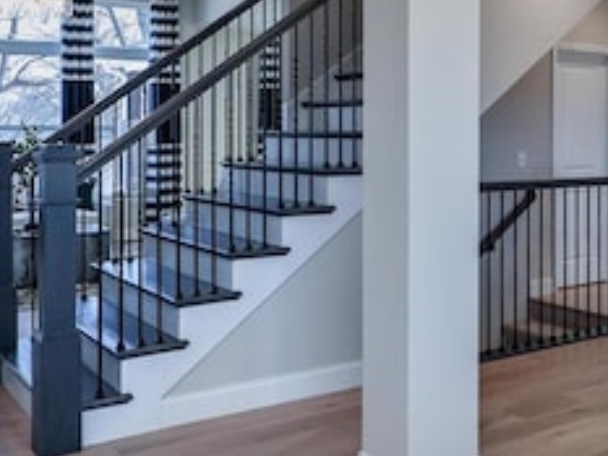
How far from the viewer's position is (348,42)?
5.50 m

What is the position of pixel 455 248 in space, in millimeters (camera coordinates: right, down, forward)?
(523, 73, 2968)

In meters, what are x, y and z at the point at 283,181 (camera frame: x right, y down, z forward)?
(-0.09, -0.26, 4.76)

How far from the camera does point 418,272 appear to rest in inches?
114

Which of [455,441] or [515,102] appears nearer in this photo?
[455,441]

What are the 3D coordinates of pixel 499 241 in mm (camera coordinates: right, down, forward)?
(1321, 94, 5759)

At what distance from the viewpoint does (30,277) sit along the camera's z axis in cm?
811

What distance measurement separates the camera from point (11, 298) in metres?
4.92

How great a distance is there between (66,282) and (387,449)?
1492mm

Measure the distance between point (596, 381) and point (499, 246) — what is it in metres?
1.85

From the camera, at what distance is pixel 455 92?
2.90 metres

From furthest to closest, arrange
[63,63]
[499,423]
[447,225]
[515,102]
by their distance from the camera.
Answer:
[63,63] > [515,102] > [499,423] > [447,225]

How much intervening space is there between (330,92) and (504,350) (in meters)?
1.87

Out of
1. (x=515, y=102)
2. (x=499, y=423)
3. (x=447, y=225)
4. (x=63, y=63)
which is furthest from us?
(x=63, y=63)

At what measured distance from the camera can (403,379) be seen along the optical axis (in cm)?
295

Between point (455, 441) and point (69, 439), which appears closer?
point (455, 441)

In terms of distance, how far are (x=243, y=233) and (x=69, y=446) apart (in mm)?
1361

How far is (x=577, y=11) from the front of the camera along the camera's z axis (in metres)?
5.38

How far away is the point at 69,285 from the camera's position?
3.78 m

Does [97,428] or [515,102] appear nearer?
[97,428]

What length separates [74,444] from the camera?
3802mm

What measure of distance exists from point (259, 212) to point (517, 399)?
60.0 inches

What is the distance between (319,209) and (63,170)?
111 cm
